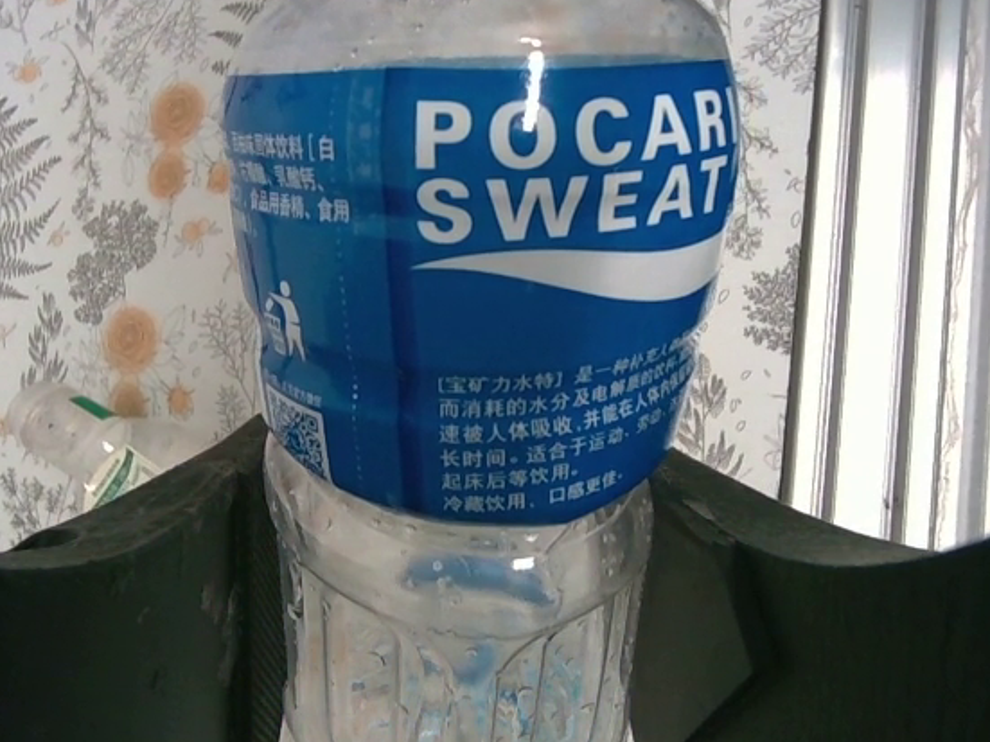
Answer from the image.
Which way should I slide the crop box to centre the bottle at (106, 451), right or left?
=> left
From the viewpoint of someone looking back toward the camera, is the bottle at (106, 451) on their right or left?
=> right
